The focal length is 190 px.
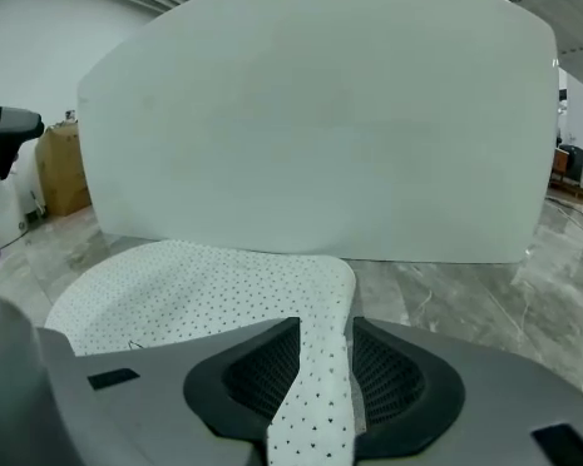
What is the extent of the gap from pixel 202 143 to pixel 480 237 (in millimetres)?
567

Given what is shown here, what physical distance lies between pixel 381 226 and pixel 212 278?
1.044 ft

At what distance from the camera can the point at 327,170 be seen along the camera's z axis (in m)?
0.294

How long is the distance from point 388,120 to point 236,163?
264mm

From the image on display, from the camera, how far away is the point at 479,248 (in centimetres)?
26.7

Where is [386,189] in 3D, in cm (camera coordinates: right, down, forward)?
(15.3, -7.1, 27.9)

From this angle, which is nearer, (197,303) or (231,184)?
(197,303)

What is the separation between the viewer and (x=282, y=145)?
296mm

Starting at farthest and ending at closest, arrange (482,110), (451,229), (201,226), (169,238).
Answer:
(169,238) → (201,226) → (451,229) → (482,110)

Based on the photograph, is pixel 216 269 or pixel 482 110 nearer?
pixel 482 110

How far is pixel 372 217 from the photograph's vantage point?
0.305 m

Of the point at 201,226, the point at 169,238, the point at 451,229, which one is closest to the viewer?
the point at 451,229

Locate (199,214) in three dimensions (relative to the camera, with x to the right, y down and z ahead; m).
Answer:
(-0.199, -0.038, 0.405)

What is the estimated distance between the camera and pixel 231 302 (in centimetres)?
28.8

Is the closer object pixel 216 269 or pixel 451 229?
pixel 451 229

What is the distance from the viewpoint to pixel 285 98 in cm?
26.3

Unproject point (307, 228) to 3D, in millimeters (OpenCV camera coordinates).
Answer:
(29, -8, 348)

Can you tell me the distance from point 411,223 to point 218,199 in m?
0.367

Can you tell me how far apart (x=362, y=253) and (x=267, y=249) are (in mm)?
190

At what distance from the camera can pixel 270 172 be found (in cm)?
32.1

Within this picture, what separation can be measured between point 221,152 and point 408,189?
13.12 inches

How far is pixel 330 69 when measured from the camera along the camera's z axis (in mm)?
226

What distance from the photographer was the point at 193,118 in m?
0.316
